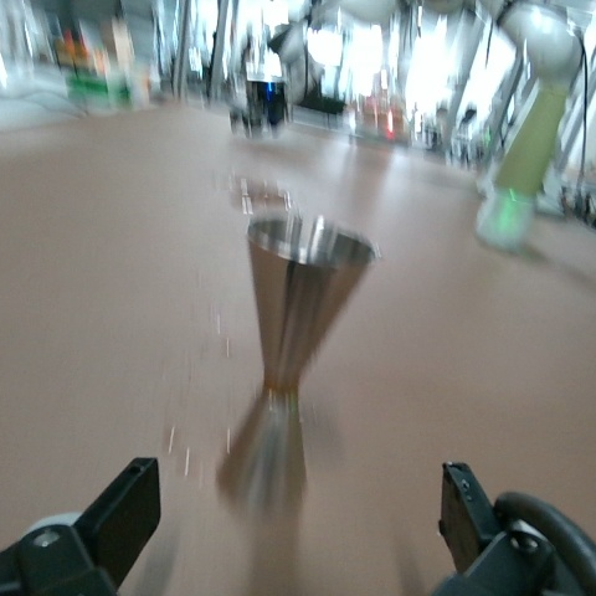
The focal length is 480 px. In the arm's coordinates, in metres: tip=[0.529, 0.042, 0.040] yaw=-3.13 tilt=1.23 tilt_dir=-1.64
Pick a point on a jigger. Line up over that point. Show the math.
Jigger: pixel (292, 360)
Where the gripper would land: (281, 564)
Offset right in the image: about -0.008 m, ignoring height (the point only appears right of the landing spot because of the viewpoint)
Offset up in the image: about 0.077 m
Image right, in the arm's axes = (cos(yaw), sin(yaw)) = (cos(-3.13), sin(-3.13)) = (-1.000, -0.012)
Image up, in the arm's axes = (-sin(yaw), cos(yaw)) = (0.012, -1.000)
Move = offset right * image right + offset up * image up = -0.008 * (-1.000, -0.012) + 0.077 * (0.012, -1.000) = (0.009, -0.077) m
Goal = tip + move = (0.529, 0.042) + (0.009, -0.077) = (0.538, -0.035) m
Length of the move = sqrt(0.009^2 + (-0.077)^2) = 0.078 m
Lined up before the move (within 0.02 m)? 0.078 >= 0.02, so no
